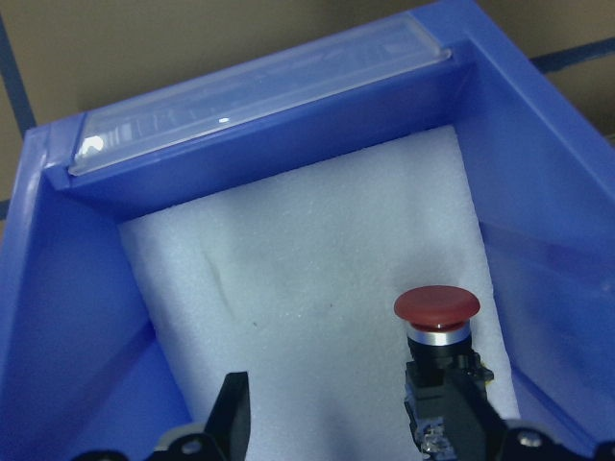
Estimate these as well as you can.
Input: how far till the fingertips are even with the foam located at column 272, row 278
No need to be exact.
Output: Looks like 3 in.
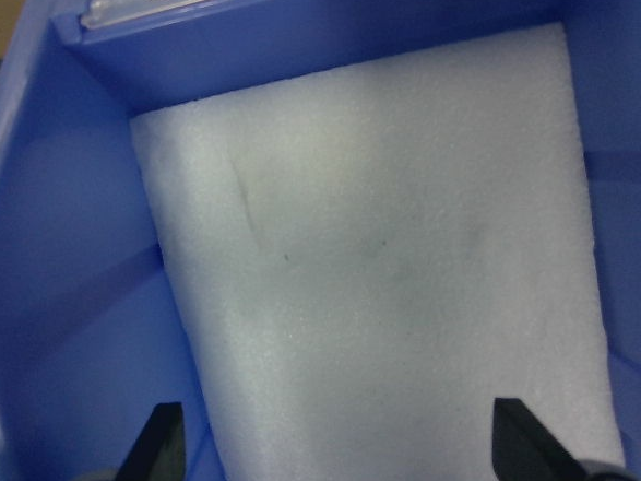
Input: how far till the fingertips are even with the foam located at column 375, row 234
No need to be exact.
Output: Looks like 2 in.
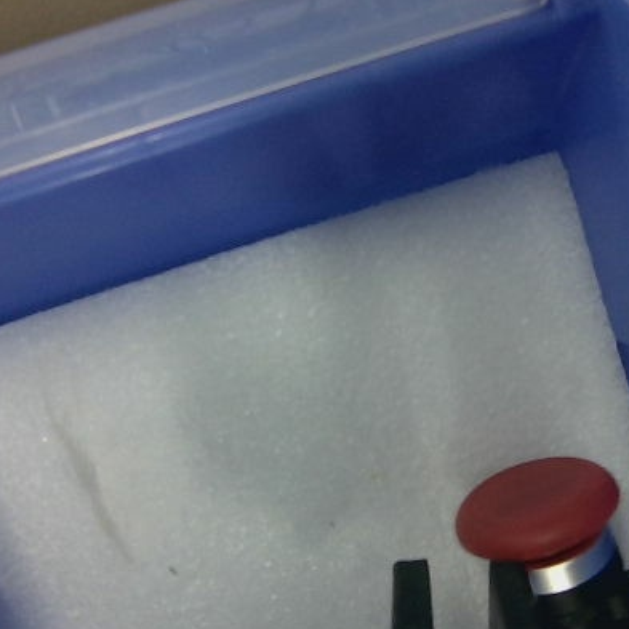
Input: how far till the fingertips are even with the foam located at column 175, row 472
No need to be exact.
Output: Looks like 1 in.
